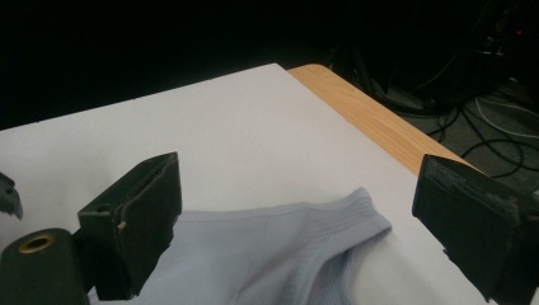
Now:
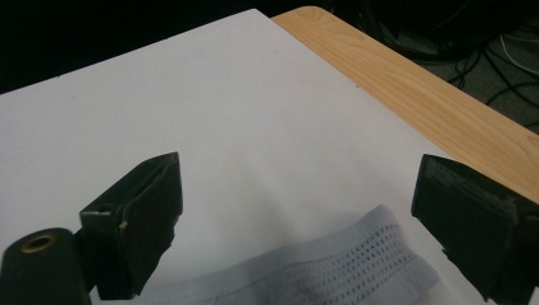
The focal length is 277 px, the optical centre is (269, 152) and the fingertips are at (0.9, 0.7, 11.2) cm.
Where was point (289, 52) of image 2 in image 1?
[300, 96]
